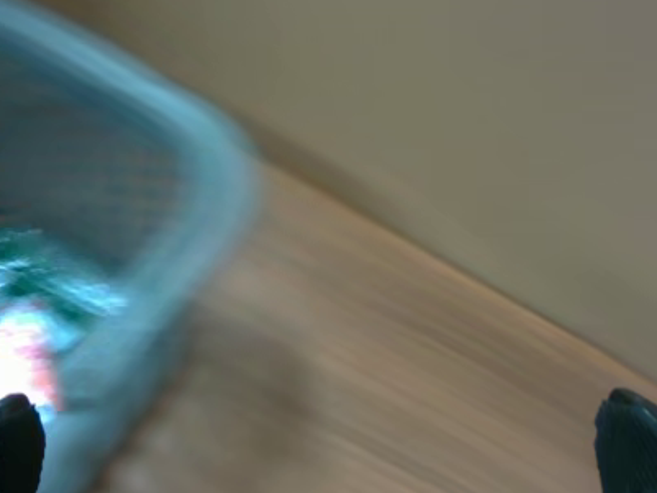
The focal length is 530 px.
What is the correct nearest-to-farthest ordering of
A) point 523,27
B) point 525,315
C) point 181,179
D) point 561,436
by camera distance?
point 181,179 → point 523,27 → point 561,436 → point 525,315

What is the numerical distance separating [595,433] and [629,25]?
380mm

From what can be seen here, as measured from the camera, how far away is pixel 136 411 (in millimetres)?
489

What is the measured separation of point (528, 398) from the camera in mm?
575

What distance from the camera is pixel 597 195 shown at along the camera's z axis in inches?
19.31

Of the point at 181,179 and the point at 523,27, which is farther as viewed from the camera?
the point at 523,27

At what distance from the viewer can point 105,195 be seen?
0.39m

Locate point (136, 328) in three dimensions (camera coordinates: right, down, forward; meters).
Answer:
(-0.088, 0.037, 0.243)

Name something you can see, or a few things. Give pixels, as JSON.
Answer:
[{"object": "mesh basket", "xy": [181, 161]}]

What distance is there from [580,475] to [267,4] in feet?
1.85

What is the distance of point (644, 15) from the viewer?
14.40 inches

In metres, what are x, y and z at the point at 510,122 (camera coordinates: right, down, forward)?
(0.164, -0.112, 0.478)

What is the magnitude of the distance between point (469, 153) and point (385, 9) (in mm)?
160

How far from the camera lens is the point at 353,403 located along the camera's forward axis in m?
0.54

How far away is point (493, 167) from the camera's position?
52.4cm

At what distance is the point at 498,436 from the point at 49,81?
1.666 feet

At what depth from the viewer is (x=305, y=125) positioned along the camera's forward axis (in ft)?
1.98

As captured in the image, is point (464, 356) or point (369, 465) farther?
point (464, 356)
